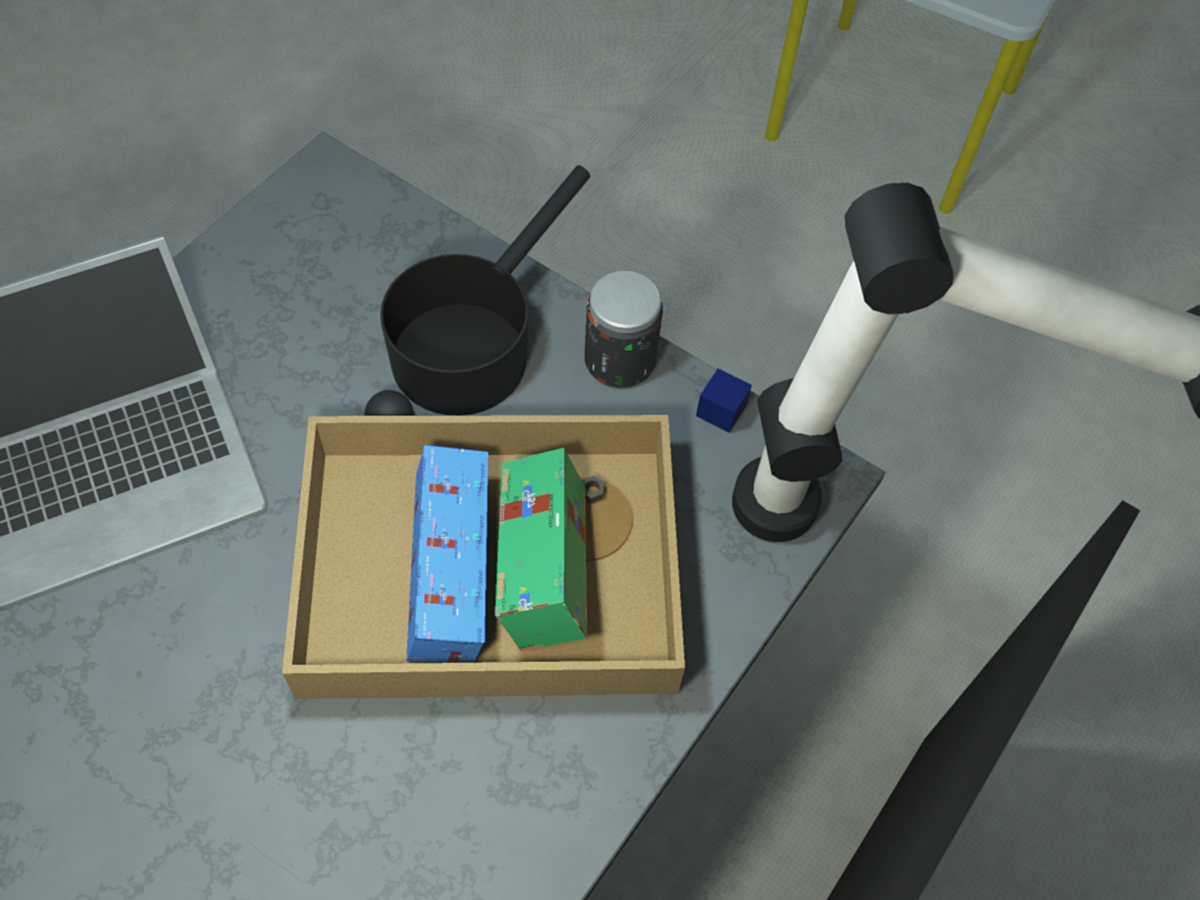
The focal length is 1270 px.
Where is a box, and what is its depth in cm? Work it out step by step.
Pixel: (542, 551)
Opposite edges: (541, 454), (541, 647)
Apparent size = 647 - 454 = 193 px
Real size: about 21.4 cm
Distance from the camera = focal length * real size / apparent size = 1270 * 21.4 / 193 = 140.8 cm
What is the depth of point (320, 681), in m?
1.277
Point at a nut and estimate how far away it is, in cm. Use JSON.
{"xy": [596, 484], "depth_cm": 144.7}
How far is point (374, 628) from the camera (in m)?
1.359
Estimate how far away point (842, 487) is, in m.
1.474
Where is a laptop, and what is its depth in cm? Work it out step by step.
Pixel: (109, 423)
Opposite edges: (29, 276), (134, 559)
Apparent size = sqrt((134 - 29)^2 + (559 - 276)^2) = 302 px
Real size: about 32.3 cm
Distance from the camera = focal length * real size / apparent size = 1270 * 32.3 / 302 = 135.8 cm
